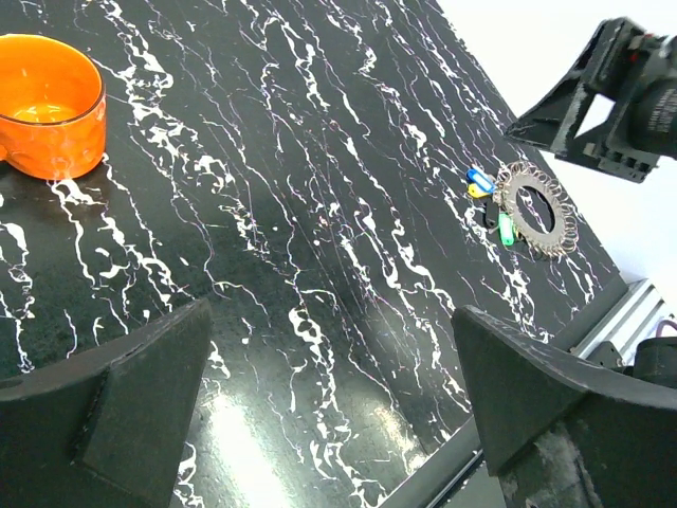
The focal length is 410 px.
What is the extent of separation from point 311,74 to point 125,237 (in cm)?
33.5

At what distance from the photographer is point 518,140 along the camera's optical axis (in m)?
0.385

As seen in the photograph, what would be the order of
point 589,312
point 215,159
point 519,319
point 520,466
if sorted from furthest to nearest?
point 589,312
point 519,319
point 215,159
point 520,466

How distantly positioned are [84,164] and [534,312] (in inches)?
22.29

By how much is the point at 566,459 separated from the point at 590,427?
0.035ft

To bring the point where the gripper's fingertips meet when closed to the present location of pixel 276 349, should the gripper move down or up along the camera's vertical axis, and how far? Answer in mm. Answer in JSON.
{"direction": "down", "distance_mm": 69}

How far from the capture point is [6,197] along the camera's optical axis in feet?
1.137

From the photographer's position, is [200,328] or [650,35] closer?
[200,328]

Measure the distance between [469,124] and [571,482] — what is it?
0.678m

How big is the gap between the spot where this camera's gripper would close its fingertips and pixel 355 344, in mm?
296

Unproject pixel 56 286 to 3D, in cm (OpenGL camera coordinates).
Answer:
(-23.5, -2.4, -33.8)

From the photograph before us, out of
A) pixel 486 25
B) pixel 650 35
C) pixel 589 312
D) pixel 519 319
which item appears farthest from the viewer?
pixel 486 25

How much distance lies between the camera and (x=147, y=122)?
42.9 centimetres

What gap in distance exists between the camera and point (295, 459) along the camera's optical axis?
0.368 m

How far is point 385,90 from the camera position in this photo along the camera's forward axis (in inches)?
24.19

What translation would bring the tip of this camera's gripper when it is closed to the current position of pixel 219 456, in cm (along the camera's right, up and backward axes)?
(-9.9, -14.7, -19.4)

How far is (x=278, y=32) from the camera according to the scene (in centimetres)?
56.4

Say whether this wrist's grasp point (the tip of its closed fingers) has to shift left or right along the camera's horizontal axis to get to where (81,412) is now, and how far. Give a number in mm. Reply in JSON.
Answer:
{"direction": "left", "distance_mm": 43}

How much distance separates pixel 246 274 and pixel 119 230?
0.123 meters

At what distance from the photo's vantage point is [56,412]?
64mm

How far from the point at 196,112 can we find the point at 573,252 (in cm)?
60.1

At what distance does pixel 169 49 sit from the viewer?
0.475 meters

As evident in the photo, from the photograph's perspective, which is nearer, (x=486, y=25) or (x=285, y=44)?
(x=285, y=44)

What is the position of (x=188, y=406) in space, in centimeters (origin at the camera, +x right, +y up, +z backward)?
(-4.6, -4.5, -12.4)

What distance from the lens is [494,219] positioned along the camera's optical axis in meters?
0.610

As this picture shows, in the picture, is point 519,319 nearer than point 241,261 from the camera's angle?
No

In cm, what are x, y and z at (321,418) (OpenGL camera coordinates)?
(-1.8, -15.3, -39.1)
